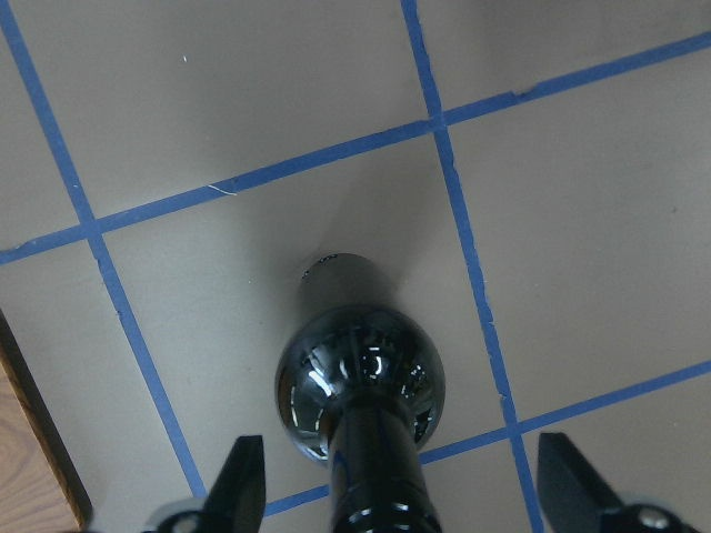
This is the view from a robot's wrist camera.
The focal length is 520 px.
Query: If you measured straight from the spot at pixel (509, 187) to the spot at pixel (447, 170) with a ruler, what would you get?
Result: 46mm
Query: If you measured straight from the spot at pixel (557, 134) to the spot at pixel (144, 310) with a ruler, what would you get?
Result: 308mm
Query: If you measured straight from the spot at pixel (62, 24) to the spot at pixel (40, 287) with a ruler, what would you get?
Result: 168mm
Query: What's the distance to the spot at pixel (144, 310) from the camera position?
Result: 355mm
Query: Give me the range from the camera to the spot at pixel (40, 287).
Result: 346mm
